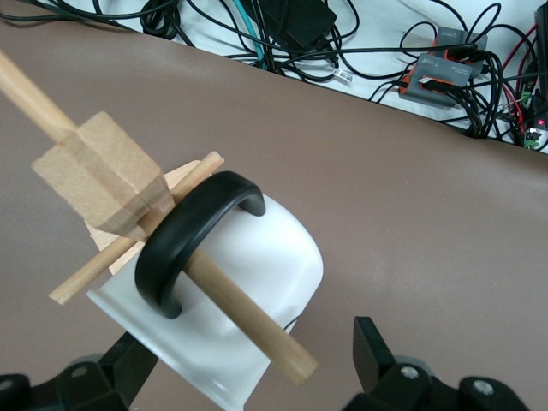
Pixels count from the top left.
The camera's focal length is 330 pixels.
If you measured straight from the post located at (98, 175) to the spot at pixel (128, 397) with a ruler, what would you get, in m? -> Around 0.085 m.
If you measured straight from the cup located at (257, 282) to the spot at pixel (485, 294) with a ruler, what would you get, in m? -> Around 0.499 m.
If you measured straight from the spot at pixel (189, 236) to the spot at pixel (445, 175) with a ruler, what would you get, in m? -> Around 0.519 m.
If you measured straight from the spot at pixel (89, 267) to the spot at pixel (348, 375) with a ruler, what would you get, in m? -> Around 0.376 m.
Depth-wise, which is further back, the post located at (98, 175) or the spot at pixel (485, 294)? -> I think the spot at pixel (485, 294).
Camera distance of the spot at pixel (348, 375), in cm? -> Roughly 44.4 cm.
